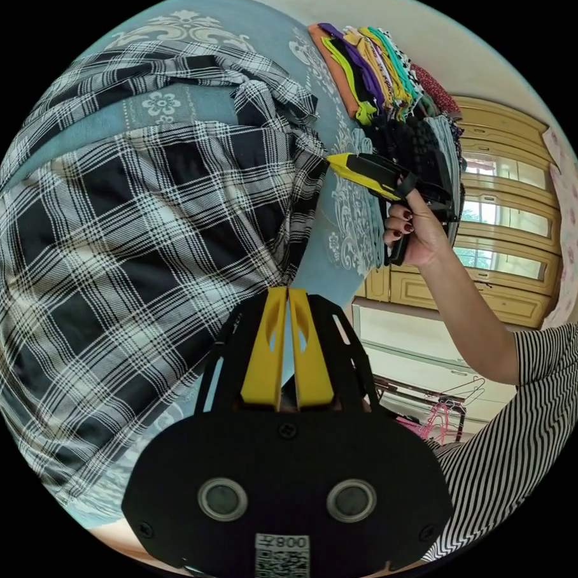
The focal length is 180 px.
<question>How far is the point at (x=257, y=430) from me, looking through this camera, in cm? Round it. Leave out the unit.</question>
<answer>5</answer>
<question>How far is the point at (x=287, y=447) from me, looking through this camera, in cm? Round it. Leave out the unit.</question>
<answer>4</answer>
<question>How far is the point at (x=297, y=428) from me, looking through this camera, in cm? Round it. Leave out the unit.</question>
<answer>5</answer>
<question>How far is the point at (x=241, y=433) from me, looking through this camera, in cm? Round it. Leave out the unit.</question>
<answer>4</answer>
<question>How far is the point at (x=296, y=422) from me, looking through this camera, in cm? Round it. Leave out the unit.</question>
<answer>5</answer>
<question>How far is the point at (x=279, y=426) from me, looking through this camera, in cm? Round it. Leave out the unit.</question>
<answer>5</answer>
